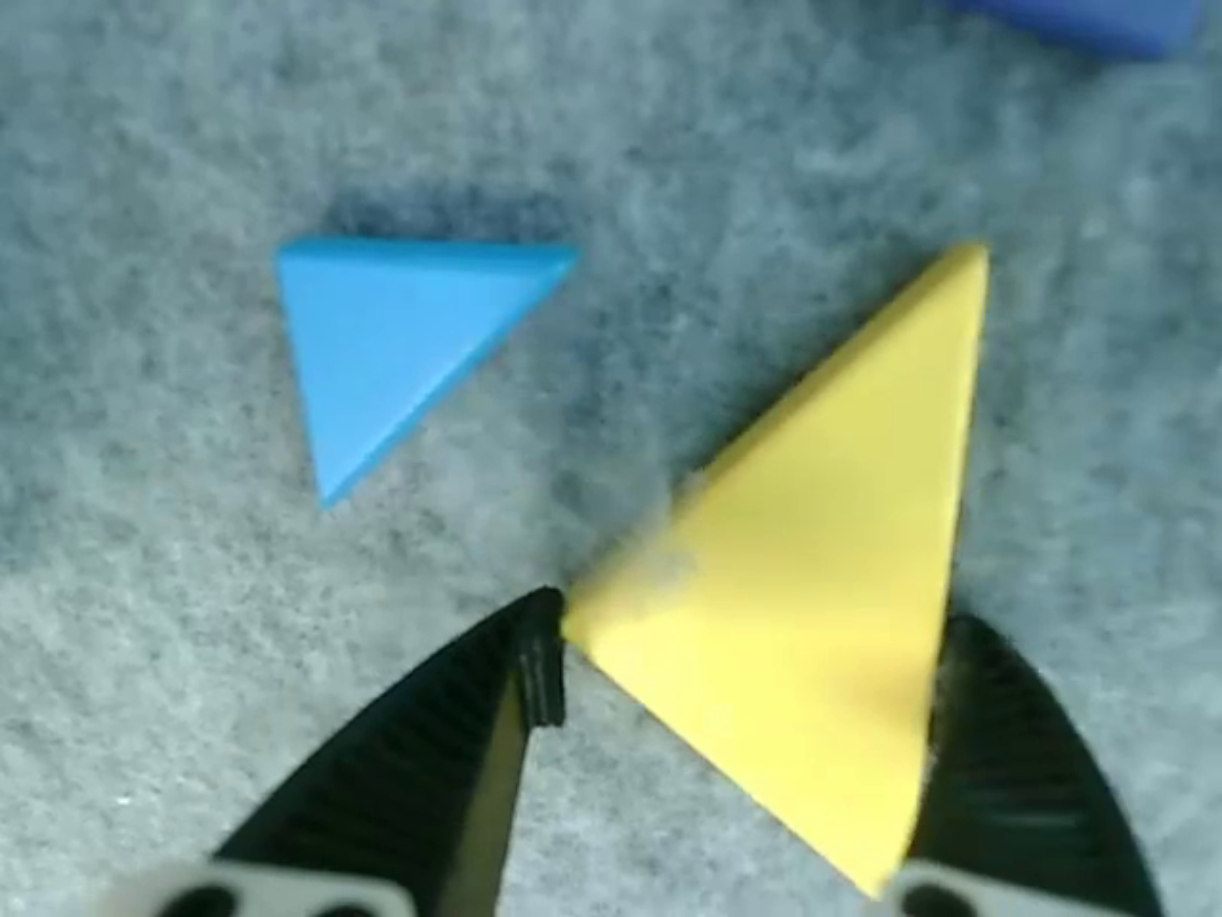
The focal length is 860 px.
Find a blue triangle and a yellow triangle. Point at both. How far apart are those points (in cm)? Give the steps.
Blue triangle: at (392, 319), depth: about 9.8 cm
Yellow triangle: at (774, 625), depth: about 10.9 cm
Offset in the image plane: about 5.9 cm
Depth offset = 10.9 - 9.8 = 1.1 cm
Total distance = sqrt(offset in the image plane^2 + depth offset^2) = sqrt(5.9^2 + 1.1^2) = 6.0 cm
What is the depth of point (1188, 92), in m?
0.087
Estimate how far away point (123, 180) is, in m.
0.104
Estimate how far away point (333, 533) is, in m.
0.122
